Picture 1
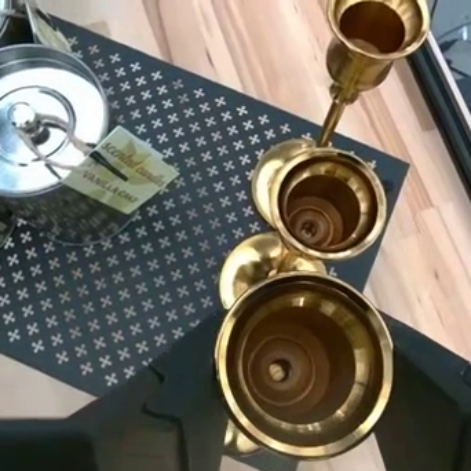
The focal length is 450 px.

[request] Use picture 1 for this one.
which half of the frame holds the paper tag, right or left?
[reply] left
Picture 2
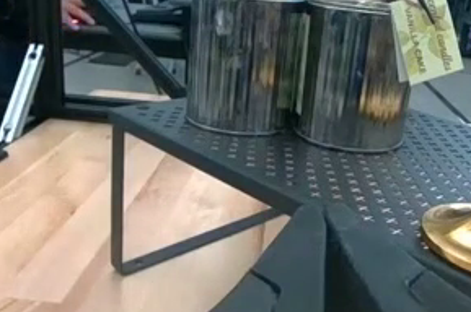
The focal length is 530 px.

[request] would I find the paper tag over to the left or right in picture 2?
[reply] right
